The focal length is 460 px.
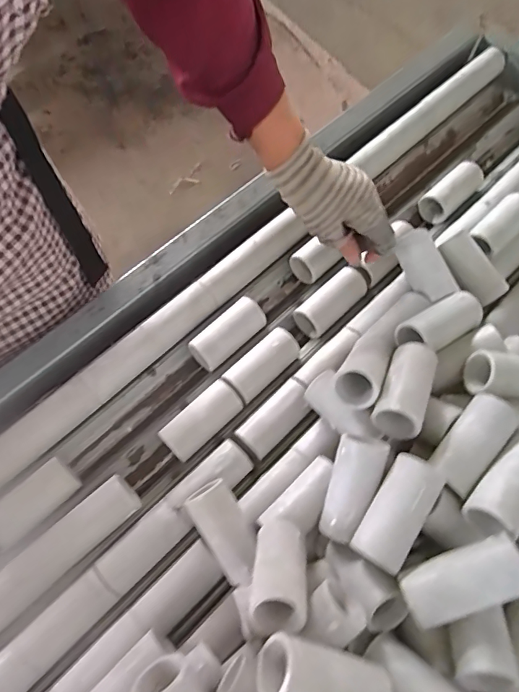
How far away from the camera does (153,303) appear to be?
1.746ft

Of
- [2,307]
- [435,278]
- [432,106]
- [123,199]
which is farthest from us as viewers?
[123,199]

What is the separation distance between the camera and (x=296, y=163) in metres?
0.449

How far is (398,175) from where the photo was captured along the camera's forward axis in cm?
63.2

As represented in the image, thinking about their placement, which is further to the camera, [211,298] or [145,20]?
[211,298]

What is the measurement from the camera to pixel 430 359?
42.1 centimetres

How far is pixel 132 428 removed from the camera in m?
0.486

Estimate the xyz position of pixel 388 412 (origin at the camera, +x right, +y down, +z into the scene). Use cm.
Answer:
(10.9, 5.7, 39.0)

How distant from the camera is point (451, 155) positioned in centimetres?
63.8

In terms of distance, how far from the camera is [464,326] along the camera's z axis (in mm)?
463

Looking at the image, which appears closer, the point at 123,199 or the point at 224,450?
the point at 224,450

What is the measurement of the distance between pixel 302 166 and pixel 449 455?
0.959 feet

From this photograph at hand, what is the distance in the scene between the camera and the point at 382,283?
0.538 metres

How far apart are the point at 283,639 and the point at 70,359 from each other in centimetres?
34.6

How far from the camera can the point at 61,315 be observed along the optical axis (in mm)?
502

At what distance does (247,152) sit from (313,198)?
3.319 ft

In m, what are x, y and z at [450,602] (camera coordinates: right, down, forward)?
(0.133, 0.179, 0.315)

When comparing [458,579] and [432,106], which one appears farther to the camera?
[432,106]

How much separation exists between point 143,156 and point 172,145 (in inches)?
3.80

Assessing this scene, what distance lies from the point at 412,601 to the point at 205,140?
1403 mm

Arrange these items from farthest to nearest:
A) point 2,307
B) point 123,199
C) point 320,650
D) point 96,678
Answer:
point 123,199, point 2,307, point 96,678, point 320,650

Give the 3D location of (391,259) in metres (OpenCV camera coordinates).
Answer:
(0.148, -0.097, 0.535)

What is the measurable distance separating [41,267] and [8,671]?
13.86 inches
